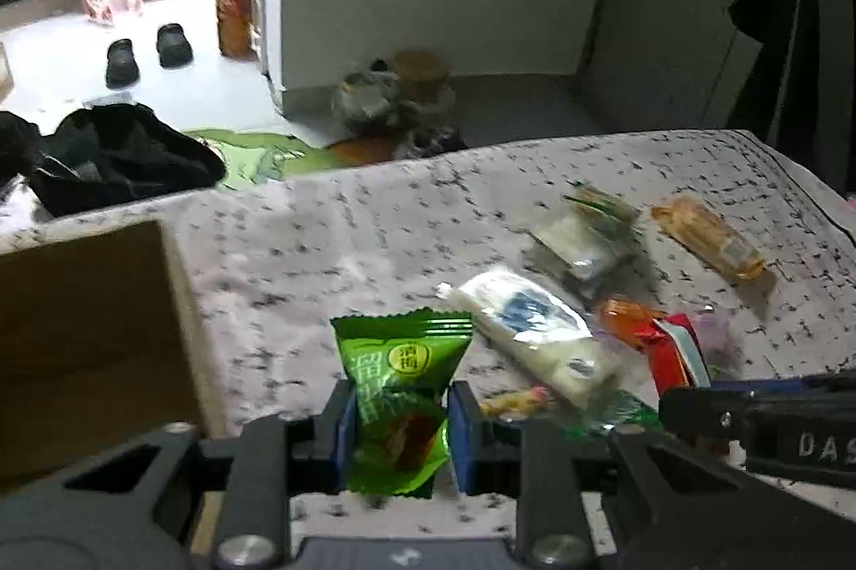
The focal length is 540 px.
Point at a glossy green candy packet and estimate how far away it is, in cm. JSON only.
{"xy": [400, 399], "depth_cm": 14.2}
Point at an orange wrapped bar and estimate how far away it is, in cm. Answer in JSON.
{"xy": [709, 237], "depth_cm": 38.7}
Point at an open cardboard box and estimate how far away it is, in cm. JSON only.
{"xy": [44, 349], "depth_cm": 26.4}
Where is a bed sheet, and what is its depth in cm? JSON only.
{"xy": [770, 176], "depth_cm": 48.6}
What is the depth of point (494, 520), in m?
0.253
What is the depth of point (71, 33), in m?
1.756
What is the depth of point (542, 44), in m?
1.455
